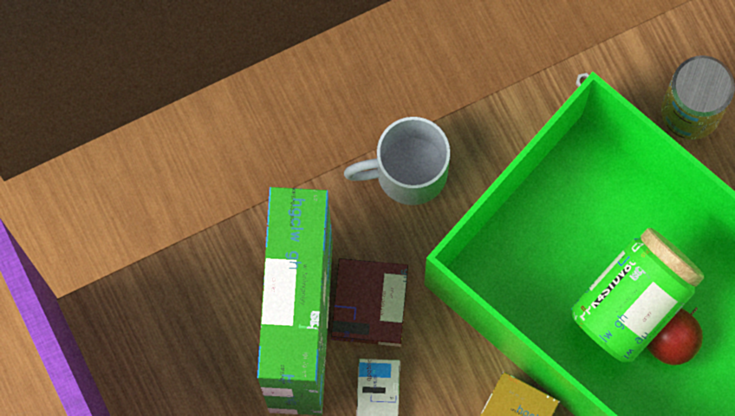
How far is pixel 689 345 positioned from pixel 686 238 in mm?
136

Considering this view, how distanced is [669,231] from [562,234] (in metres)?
0.115

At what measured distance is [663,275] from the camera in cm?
292.6

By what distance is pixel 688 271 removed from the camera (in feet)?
9.619

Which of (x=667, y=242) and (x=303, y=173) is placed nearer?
(x=667, y=242)

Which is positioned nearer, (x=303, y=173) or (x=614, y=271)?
(x=614, y=271)

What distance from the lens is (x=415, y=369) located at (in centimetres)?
304.8

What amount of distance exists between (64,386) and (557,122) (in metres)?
0.633

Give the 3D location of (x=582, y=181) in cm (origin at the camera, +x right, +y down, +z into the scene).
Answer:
(23.2, -2.9, 308.2)

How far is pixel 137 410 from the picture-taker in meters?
3.041

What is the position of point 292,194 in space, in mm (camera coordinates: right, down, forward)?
(-73, -13, 2789)

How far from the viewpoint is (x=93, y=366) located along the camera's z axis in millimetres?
3050

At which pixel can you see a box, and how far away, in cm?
[369,302], 303.5 cm

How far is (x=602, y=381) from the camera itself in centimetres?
304.1

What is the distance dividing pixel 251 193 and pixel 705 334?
2.894ft

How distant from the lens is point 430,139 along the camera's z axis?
10.090 ft

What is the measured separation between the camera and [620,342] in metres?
2.941
